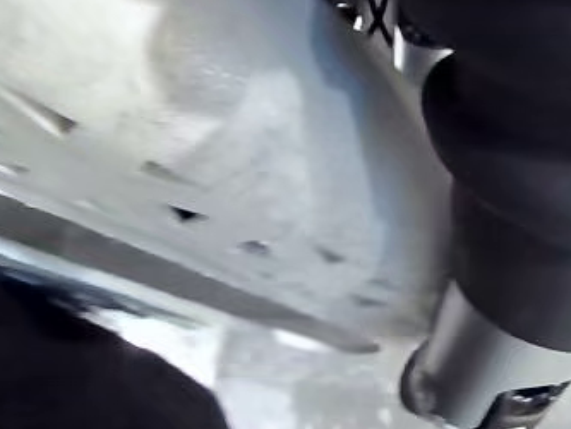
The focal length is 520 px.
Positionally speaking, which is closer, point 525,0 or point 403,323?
point 525,0

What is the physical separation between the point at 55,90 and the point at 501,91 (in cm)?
5.4

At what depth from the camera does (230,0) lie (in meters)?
0.068

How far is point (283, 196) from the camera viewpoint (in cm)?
7.9

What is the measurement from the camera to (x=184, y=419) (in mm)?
181

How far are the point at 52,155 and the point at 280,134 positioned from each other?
32mm

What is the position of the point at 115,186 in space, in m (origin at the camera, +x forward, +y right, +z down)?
(0.083, -0.024, -0.004)

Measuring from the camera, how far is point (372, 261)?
0.082 metres

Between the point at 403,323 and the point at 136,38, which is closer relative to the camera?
the point at 136,38

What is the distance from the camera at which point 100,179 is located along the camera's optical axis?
0.270 feet

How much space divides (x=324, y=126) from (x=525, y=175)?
3.0cm

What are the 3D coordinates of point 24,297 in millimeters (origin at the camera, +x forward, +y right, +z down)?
(154, -70, 23)

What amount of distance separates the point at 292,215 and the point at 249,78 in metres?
0.020

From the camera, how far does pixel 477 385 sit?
0.086m

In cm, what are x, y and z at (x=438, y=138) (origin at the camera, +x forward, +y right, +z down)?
(7.1, 2.1, -1.1)

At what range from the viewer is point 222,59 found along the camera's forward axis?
0.231 ft

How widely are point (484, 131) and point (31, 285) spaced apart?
12.9cm

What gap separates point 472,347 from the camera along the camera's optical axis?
0.262ft

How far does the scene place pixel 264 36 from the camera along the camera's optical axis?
7.1 centimetres
